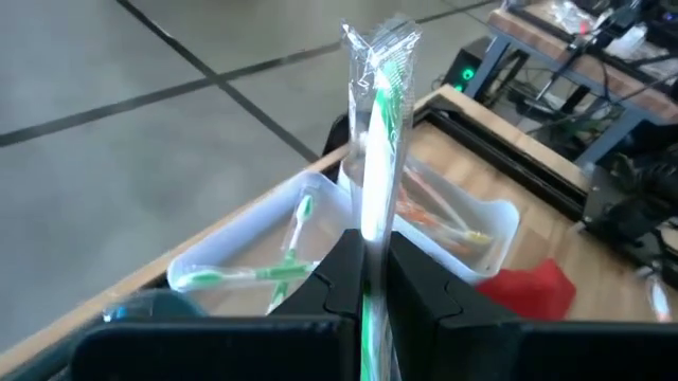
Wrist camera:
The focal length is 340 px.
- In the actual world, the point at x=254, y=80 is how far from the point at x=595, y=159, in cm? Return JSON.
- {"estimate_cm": 182}
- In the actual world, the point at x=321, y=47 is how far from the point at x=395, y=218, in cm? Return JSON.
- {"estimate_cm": 260}
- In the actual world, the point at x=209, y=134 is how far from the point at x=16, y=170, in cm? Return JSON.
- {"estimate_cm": 73}
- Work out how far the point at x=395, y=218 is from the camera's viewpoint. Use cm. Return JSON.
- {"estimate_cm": 34}
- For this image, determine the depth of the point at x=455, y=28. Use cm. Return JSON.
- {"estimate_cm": 377}
